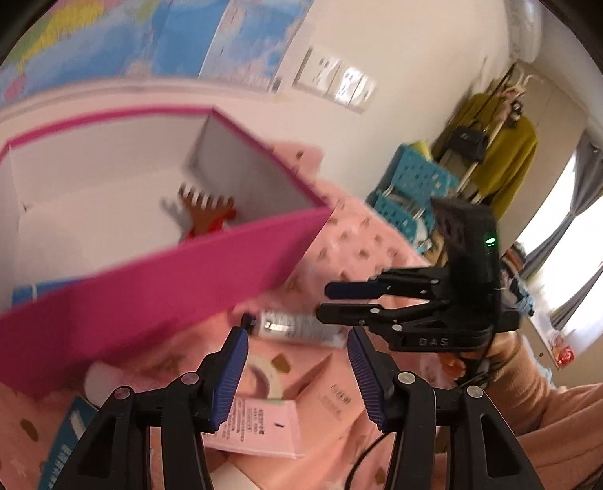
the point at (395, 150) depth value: 79.3 cm
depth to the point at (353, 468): 12.8 cm
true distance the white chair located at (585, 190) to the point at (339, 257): no white chair in view
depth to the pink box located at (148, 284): 10.5 cm
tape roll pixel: (264, 377)
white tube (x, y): (293, 326)
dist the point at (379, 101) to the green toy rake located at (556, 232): not in frame
